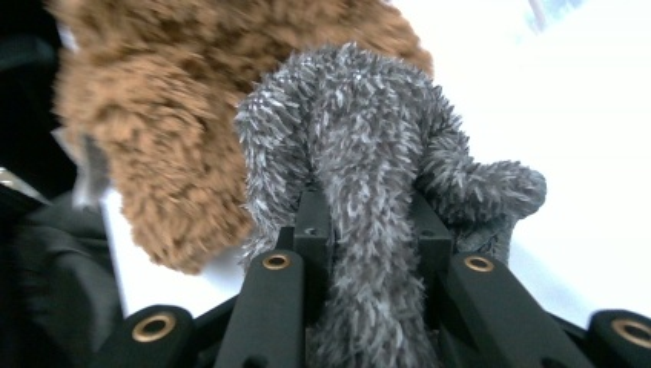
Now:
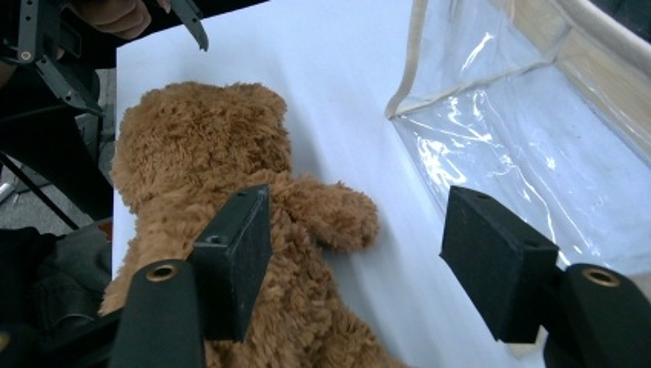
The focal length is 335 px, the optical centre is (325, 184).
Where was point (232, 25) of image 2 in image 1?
out of view
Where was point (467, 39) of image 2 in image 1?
out of view
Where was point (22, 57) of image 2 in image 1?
out of view
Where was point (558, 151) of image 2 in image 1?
out of view
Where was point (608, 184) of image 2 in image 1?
out of view
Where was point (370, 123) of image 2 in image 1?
out of view
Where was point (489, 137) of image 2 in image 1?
out of view
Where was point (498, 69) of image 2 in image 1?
out of view
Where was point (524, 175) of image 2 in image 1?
out of view
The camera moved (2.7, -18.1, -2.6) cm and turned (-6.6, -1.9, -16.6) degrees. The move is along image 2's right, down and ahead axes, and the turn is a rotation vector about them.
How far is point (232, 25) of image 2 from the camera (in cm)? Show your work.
Match in image 1: out of view, so can't triangulate
Depth by eye ~ 48.2 cm
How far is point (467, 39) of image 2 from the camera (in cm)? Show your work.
Match in image 1: out of view, so can't triangulate
Depth by eye ~ 41.3 cm
